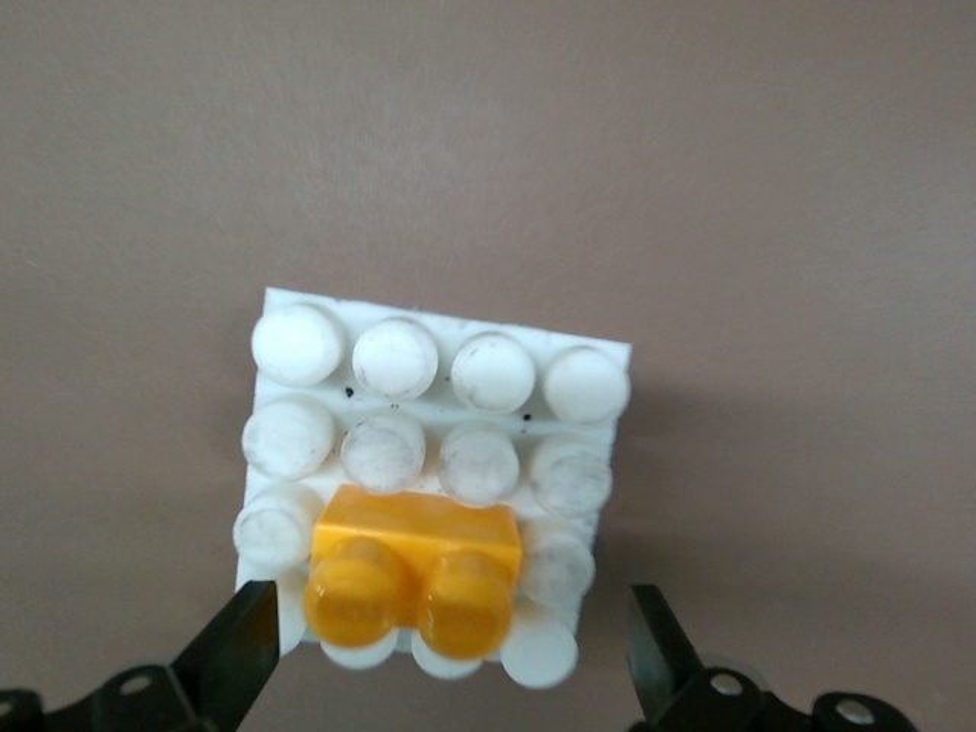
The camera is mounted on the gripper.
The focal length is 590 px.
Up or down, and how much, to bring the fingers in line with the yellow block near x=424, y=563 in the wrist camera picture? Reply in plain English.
Estimate: 0.2 inches up.
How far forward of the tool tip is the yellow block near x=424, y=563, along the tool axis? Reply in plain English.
Around 0.4 inches to go.
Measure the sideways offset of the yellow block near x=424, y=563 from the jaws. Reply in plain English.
From here, 0.4 inches left.
